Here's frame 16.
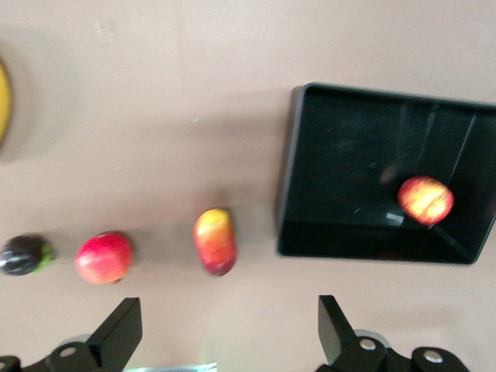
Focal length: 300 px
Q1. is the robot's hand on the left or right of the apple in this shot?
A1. Left

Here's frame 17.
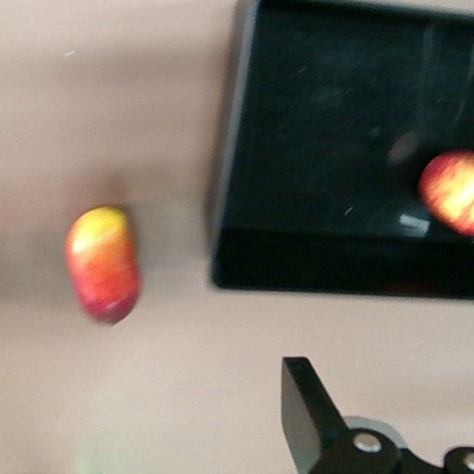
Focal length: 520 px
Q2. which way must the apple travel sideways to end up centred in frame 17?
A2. Left

